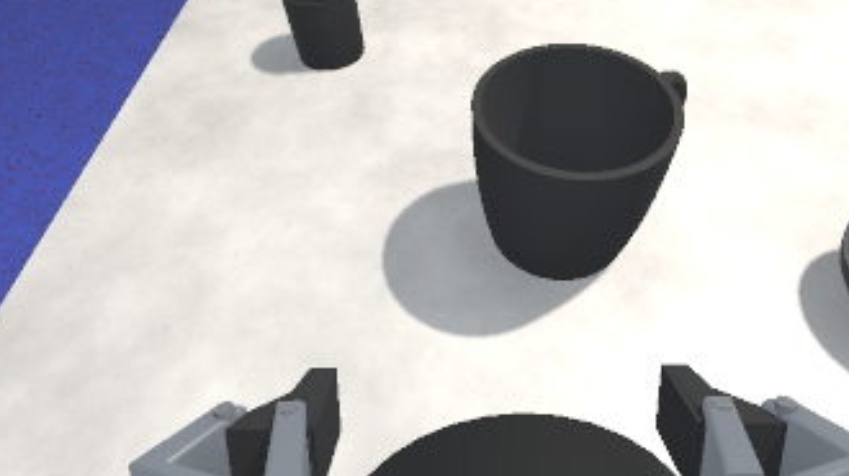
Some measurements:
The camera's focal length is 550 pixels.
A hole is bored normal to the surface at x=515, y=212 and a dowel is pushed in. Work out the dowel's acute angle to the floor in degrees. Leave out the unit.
4
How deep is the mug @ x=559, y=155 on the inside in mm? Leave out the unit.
86
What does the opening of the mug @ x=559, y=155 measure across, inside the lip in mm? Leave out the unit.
89
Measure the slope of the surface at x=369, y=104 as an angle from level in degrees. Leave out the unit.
0
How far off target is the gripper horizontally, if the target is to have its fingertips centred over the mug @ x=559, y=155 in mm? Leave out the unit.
150
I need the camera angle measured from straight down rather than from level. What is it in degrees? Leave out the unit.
37
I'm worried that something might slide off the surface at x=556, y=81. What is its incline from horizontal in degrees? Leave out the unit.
88
